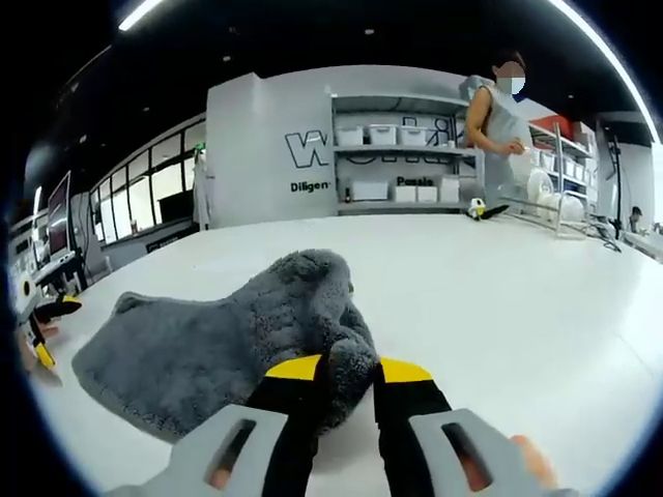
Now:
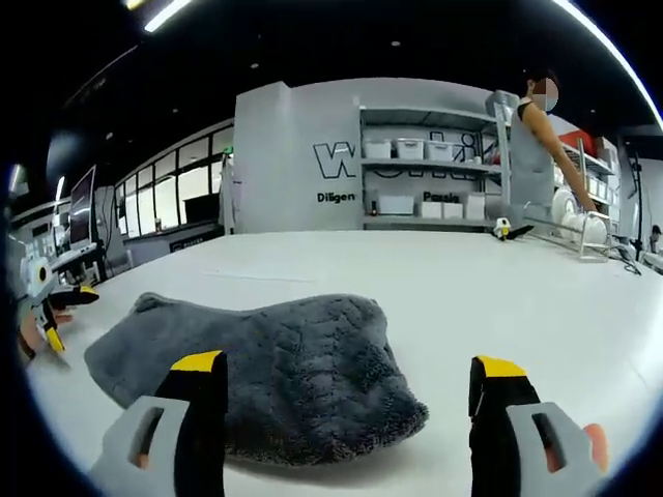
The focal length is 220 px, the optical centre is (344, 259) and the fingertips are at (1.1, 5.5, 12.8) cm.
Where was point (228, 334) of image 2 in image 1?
[207, 325]
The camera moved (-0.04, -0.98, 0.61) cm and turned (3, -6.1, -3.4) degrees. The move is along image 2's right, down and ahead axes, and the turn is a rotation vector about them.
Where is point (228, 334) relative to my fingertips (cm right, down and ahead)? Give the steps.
In image 1: (207, 325)
Lens distortion: too large to triangulate
Estimated depth: about 18.7 cm
Right of the camera: about -11.6 cm
Down from the camera: about 7.6 cm
Offset = (right, down, depth) - fingertips = (-11.6, 7.6, 18.7) - (1.1, 5.5, 12.8) = (-12.7, 2.1, 5.9) cm
If I closed now, would that point be between the fingertips? no
